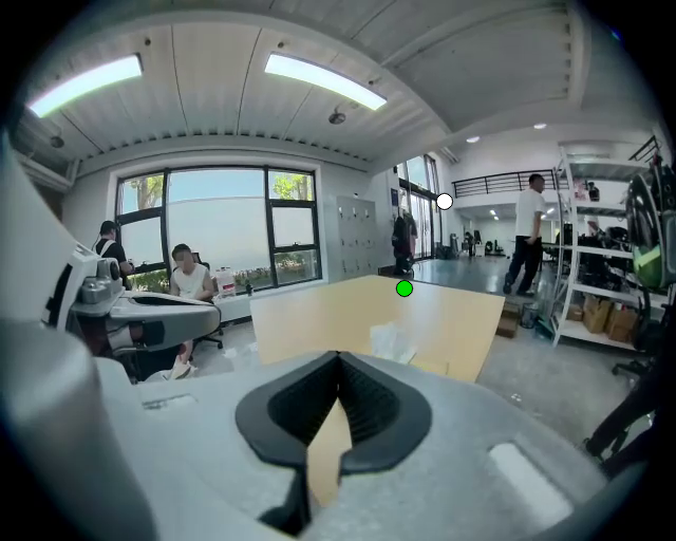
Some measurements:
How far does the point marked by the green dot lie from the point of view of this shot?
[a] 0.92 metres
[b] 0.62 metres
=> [a]
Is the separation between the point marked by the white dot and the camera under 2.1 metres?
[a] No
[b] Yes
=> [a]
